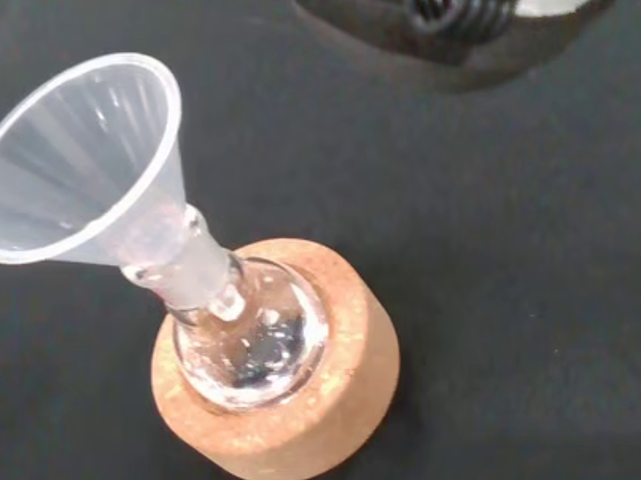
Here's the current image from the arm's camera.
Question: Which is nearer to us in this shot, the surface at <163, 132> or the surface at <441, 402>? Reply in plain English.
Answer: Between the surface at <163, 132> and the surface at <441, 402>, the one more in the foreground is the surface at <163, 132>.

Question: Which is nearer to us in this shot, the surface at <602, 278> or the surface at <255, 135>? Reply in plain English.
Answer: Between the surface at <602, 278> and the surface at <255, 135>, the one more in the foreground is the surface at <602, 278>.

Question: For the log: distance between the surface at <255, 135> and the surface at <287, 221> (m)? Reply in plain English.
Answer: Measured point to point, the surface at <255, 135> and the surface at <287, 221> are 0.051 meters apart.

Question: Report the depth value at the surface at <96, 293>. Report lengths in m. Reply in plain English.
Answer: In camera coordinates, the surface at <96, 293> has a depth of 0.401 meters.

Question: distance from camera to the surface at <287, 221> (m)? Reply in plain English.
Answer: The scene depth at the surface at <287, 221> is 0.381 meters.

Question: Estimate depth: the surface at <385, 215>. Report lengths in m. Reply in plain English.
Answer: From where the picture was taken, the surface at <385, 215> is about 0.363 meters away.

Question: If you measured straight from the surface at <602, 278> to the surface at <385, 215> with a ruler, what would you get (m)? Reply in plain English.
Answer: From the surface at <602, 278> to the surface at <385, 215> it is 0.087 meters.

